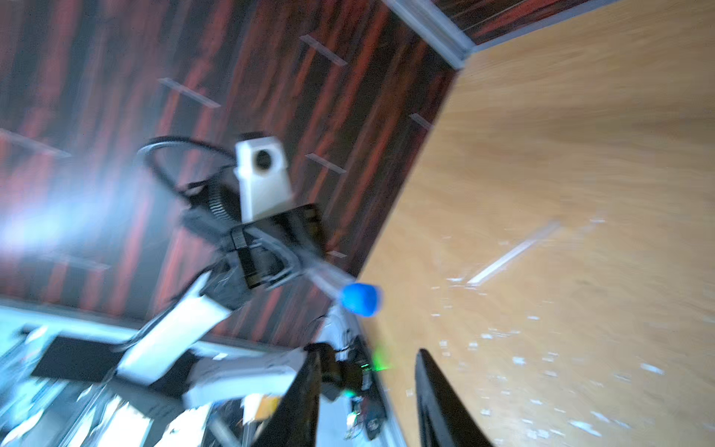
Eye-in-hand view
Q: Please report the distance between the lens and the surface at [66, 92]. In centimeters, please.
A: It's roughly 53.4 cm from the lens.
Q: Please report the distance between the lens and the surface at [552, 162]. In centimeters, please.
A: It's roughly 36.2 cm from the lens.
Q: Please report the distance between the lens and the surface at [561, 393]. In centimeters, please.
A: It's roughly 26.7 cm from the lens.
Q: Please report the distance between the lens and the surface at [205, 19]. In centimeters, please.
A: It's roughly 54.8 cm from the lens.
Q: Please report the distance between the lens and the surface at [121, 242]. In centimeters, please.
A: It's roughly 65.8 cm from the lens.
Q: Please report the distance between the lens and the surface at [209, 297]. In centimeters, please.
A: It's roughly 35.3 cm from the lens.
